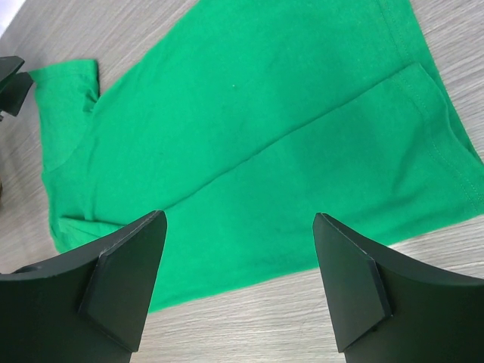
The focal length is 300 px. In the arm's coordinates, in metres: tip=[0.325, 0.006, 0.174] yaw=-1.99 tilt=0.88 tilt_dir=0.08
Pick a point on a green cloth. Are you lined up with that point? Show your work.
Green cloth: pixel (273, 113)
Where the gripper would land if lowered vertically: (322, 182)
Error right in the picture ≈ -0.052 m
Error up in the picture ≈ 0.067 m
Picture right, in the arm's axes = (cos(yaw), sin(yaw)) = (cos(-1.99), sin(-1.99)) = (-0.407, -0.913)
Picture up, in the arm's axes = (-sin(yaw), cos(yaw)) = (0.913, -0.407)
Move = error right · picture right + error up · picture up = -0.052 · (-0.407, -0.913) + 0.067 · (0.913, -0.407) = (0.082, 0.020) m
Goal = tip + move = (0.325, 0.006) + (0.082, 0.020) = (0.407, 0.026) m
Distance to move = √(0.082² + 0.020²) = 0.084 m
Lined up (within 0.02 m)? 0.084 ≥ 0.02, so no
